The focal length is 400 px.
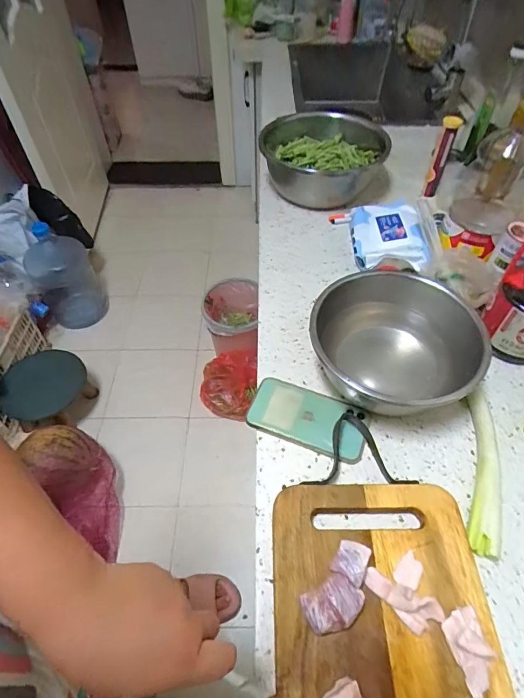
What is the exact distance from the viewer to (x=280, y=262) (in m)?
0.720

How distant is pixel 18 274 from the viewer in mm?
1467

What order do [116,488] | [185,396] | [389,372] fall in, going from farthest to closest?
[185,396], [116,488], [389,372]

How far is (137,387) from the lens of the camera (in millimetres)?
1446

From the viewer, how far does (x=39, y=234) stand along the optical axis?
1.396m

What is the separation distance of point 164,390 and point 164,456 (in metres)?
0.233

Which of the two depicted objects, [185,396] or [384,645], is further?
[185,396]

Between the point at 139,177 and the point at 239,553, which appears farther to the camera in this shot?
the point at 139,177

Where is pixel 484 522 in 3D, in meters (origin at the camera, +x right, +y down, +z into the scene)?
(0.237, 0.186, 0.429)

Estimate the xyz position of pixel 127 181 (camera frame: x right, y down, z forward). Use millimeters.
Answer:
(-738, -918, 2205)

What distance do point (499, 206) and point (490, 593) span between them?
0.532 metres

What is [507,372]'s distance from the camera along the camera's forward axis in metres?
0.567

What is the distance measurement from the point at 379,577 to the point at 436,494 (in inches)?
4.48

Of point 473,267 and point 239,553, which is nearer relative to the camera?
point 473,267

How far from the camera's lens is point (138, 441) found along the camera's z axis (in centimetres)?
139.8

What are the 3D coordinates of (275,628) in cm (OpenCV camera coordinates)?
(1.3, 26.1, 37.5)

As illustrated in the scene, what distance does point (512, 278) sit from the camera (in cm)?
53.3

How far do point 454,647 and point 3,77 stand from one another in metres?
1.897

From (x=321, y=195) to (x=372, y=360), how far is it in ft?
1.241

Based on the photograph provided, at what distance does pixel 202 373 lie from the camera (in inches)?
57.87

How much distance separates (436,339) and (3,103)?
1.678 metres

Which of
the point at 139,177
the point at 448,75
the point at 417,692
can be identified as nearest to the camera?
the point at 417,692

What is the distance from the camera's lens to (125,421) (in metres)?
1.393
